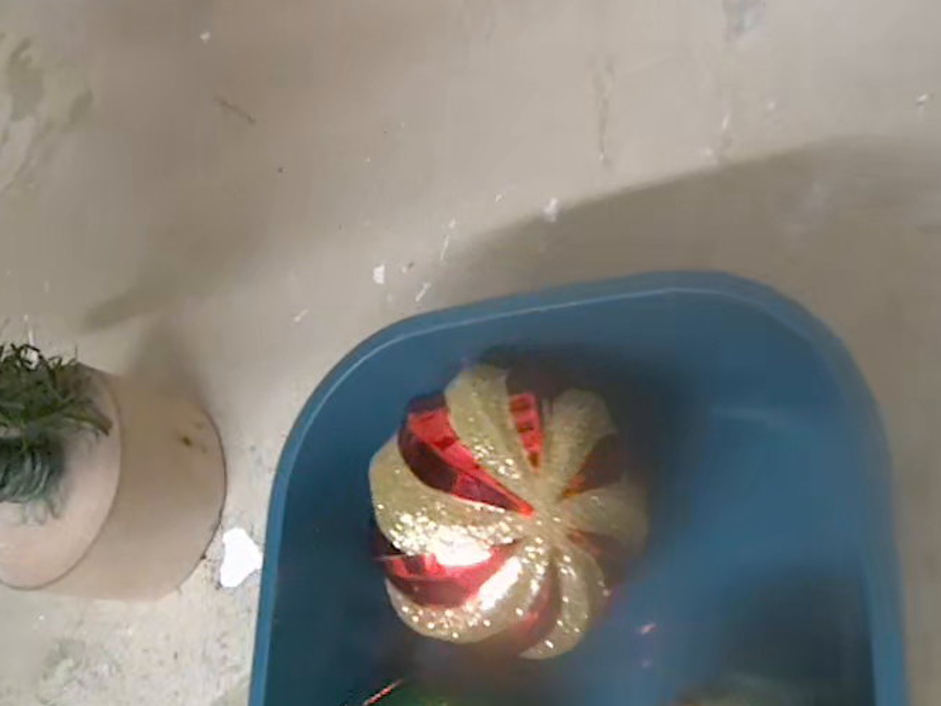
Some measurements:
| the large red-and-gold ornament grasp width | 0.071 metres |
